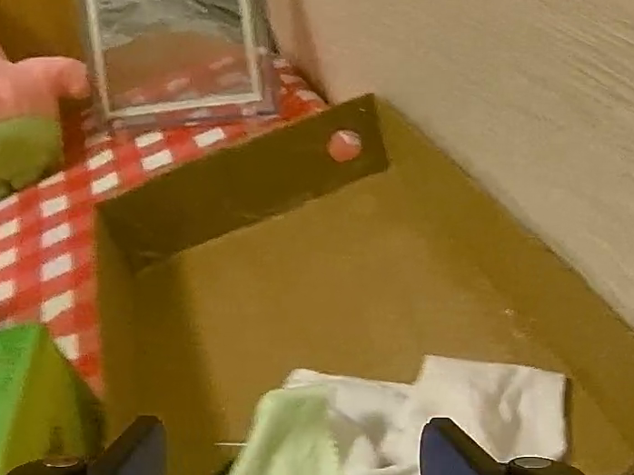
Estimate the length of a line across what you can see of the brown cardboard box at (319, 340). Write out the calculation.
Real size ≈ 22.5 cm
Endpoints: (105, 401), (570, 269)
Size in pixels = √((570 − 105)² + (401 − 269)²) = 483 px
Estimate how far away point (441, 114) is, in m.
0.38
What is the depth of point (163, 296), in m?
0.46
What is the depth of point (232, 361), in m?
0.40
